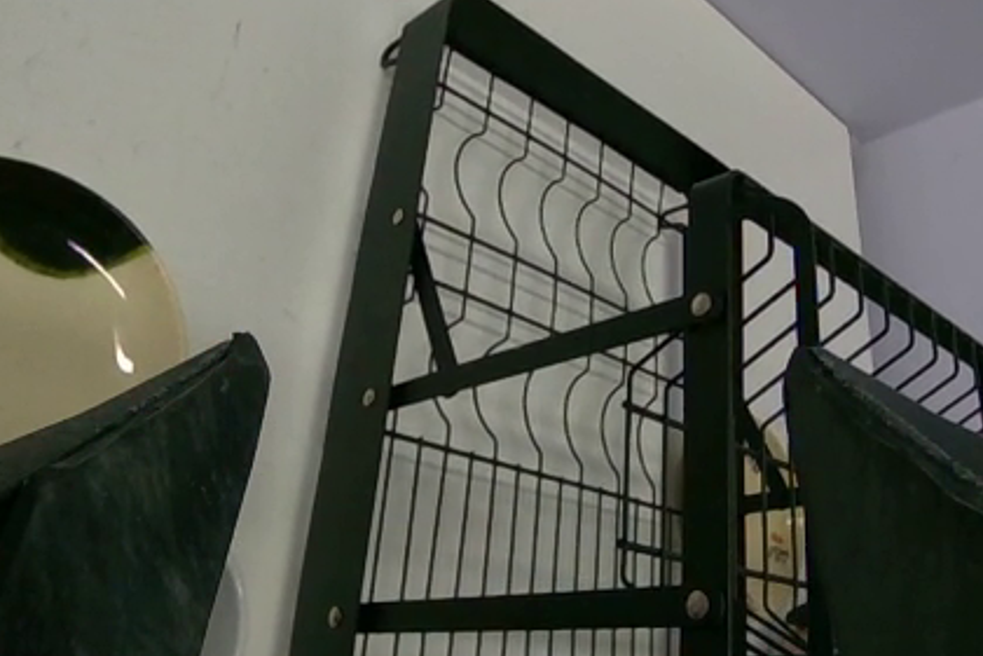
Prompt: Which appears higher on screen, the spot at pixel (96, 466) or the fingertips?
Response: The fingertips

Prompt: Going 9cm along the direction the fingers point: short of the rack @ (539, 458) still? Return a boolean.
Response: True

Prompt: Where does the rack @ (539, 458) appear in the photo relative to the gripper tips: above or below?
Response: Below

